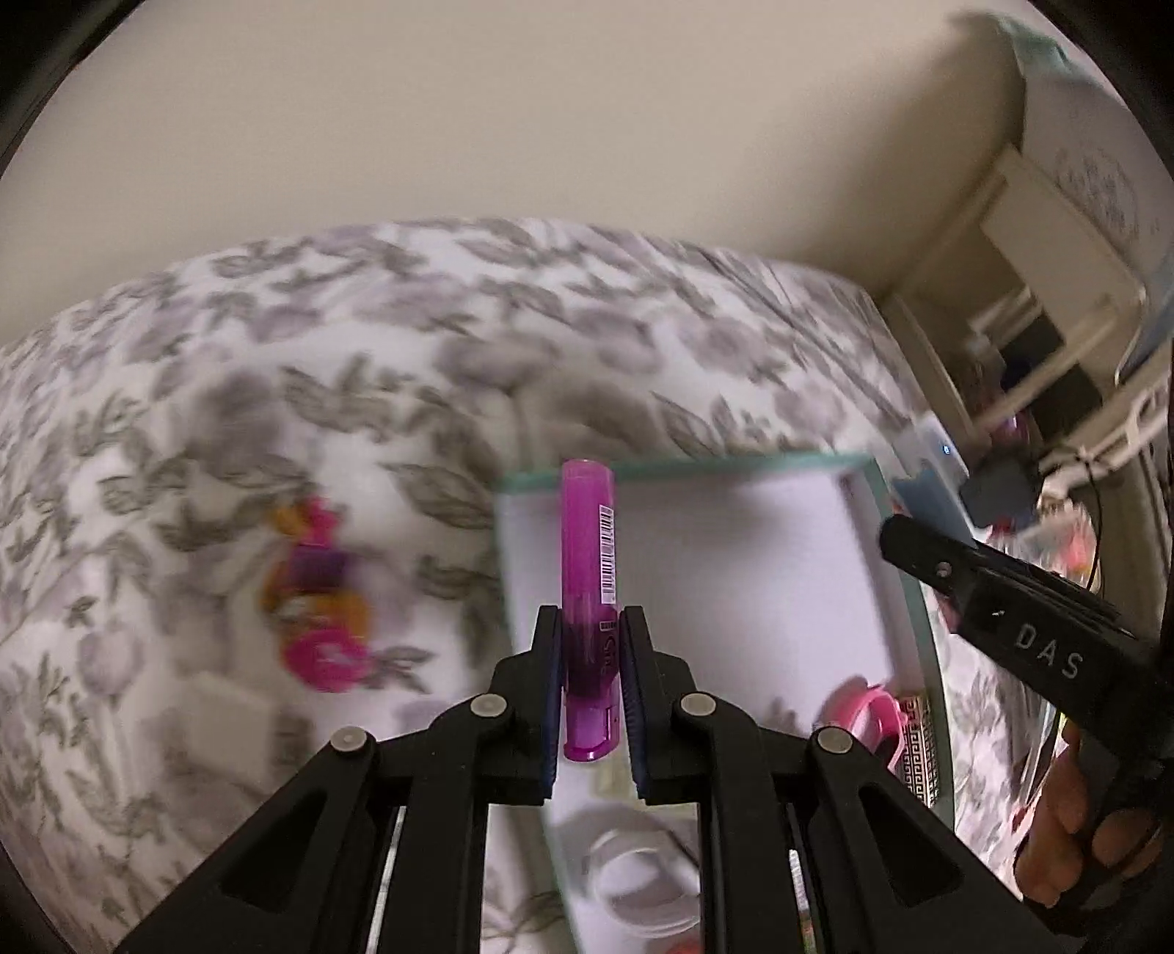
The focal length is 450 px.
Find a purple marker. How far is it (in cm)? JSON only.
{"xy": [588, 485], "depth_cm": 12.1}
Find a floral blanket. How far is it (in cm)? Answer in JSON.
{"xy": [385, 369], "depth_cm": 22.2}
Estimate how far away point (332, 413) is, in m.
0.206
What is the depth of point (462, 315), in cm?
24.9
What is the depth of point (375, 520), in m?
0.192
